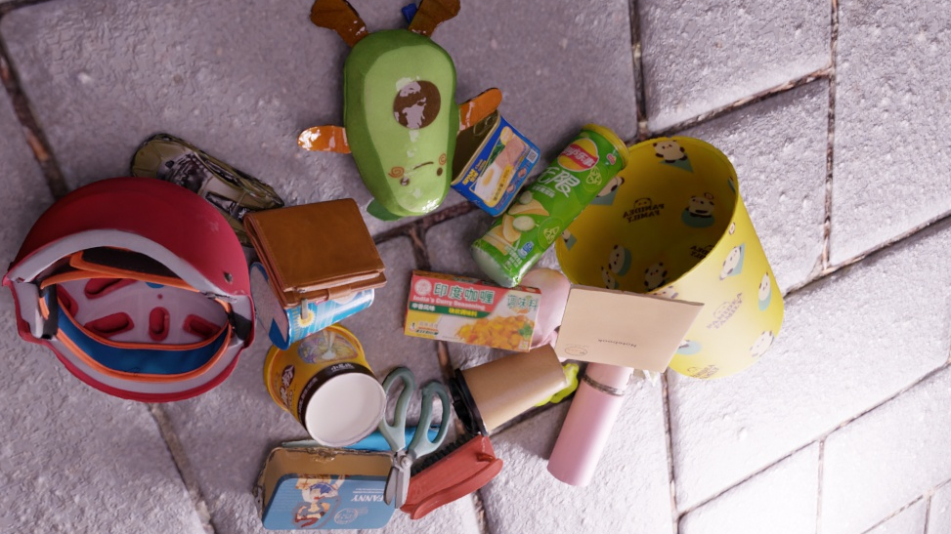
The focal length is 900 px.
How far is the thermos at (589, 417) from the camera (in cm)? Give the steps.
Opposite edges: (613, 365), (565, 483)
Actual size across the line of sight ≈ 18.0 cm
Size in pixels = √((613 − 565)² + (483 − 365)²) = 127 px
Distance from the camera = focal length × actual size ÷ size in pixels = 900 × 18.0 ÷ 127 = 127.6 cm
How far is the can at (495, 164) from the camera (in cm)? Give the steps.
Opposite edges: (513, 126), (465, 198)
Actual size across the line of sight ≈ 9.9 cm
Size in pixels = √((513 − 465)² + (198 − 126)²) = 87 px
Distance from the camera = focal length × actual size ÷ size in pixels = 900 × 9.9 ÷ 87 = 102.4 cm
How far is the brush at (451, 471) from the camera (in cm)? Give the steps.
Opposite edges: (402, 511), (493, 450)
Actual size across the line of sight ≈ 14.4 cm
Size in pixels = √((493 − 402)² + (511 − 450)²) = 110 px
Distance from the camera = focal length × actual size ÷ size in pixels = 900 × 14.4 ÷ 110 = 117.8 cm
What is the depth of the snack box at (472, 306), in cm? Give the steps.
Opposite edges: (406, 300), (536, 320)
Actual size across the line of sight ≈ 15.8 cm
Size in pixels = √((536 − 406)² + (320 − 300)²) = 132 px
Distance from the camera = focal length × actual size ÷ size in pixels = 900 × 15.8 ÷ 132 = 107.7 cm
